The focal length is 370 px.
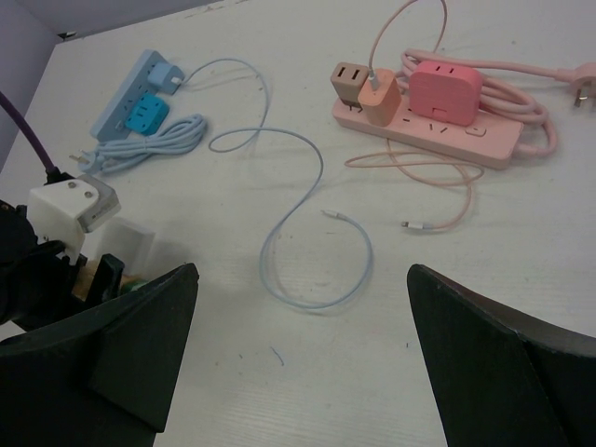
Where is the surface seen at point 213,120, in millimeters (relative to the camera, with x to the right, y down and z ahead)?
(-136, -161, 541)

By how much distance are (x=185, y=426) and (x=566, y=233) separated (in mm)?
432

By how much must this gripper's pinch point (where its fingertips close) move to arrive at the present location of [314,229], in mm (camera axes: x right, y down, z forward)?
(11, -18, 273)

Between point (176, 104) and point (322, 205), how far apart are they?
0.324 m

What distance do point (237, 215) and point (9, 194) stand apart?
1.676 ft

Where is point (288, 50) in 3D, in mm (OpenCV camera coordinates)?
(-25, -261, 533)

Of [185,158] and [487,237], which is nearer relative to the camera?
[487,237]

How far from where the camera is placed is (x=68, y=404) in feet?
0.231

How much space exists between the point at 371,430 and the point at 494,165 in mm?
279

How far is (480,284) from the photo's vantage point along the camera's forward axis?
341 mm

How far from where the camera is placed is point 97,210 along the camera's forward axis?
315 millimetres

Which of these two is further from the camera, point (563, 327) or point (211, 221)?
point (211, 221)

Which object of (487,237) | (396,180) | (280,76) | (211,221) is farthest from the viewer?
(280,76)

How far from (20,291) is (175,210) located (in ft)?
0.768

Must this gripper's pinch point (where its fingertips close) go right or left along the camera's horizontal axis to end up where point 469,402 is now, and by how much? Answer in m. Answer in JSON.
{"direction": "right", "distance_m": 0.044}

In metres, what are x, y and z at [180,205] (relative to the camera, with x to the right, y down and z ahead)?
(-0.174, -0.033, 0.509)

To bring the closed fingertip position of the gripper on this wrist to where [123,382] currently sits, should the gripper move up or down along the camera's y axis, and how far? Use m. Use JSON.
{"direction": "down", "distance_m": 0.020}

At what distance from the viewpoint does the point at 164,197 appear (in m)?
0.526

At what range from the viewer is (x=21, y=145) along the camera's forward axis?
0.715 meters

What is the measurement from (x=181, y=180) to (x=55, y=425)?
48.7cm

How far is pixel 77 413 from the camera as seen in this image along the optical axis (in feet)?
0.240

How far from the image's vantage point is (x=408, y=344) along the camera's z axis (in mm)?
347

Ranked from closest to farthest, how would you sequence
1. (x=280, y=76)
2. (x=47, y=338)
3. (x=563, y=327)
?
(x=47, y=338) < (x=563, y=327) < (x=280, y=76)

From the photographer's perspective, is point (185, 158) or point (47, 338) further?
point (185, 158)

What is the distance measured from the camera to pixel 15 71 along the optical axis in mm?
763

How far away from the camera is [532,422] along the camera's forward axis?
0.069 m

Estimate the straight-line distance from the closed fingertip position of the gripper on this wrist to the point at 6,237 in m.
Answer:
0.229
